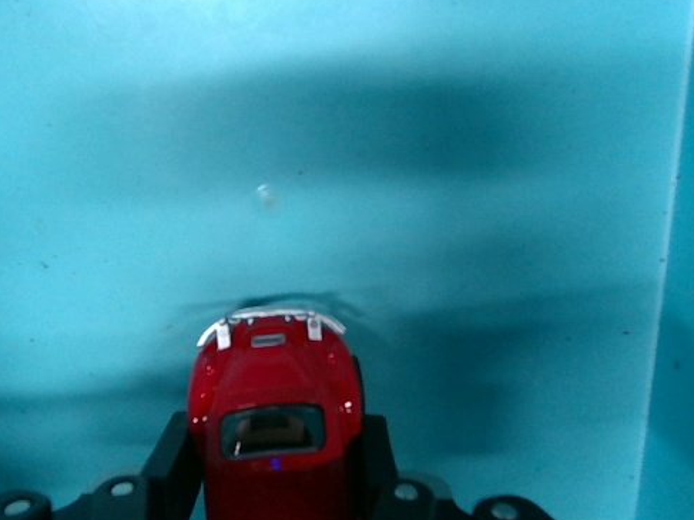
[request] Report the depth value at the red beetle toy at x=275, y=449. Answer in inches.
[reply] 4.8 in.
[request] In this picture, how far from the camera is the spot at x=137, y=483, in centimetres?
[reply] 11.7 cm.
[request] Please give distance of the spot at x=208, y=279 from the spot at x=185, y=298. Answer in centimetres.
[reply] 1.0 cm.
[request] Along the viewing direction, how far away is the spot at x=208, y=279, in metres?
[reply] 0.166 m.
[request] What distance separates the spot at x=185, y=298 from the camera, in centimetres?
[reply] 16.8 cm.
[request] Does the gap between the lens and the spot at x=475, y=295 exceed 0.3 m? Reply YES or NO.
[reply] NO.
